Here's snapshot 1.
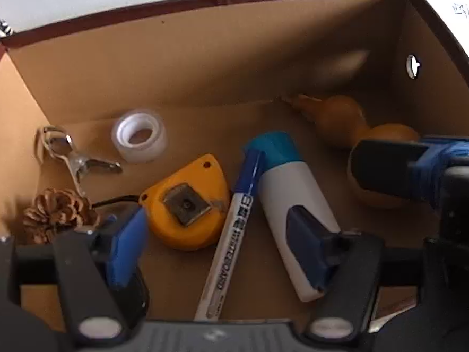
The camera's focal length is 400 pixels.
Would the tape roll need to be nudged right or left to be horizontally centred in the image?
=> right
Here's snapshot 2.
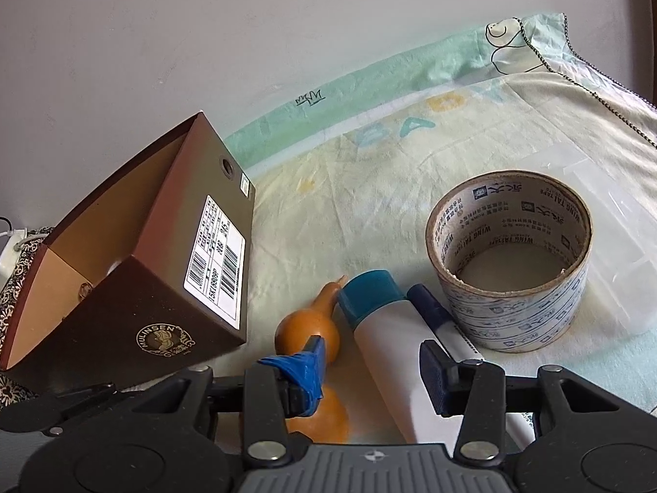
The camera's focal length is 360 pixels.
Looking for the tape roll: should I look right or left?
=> right
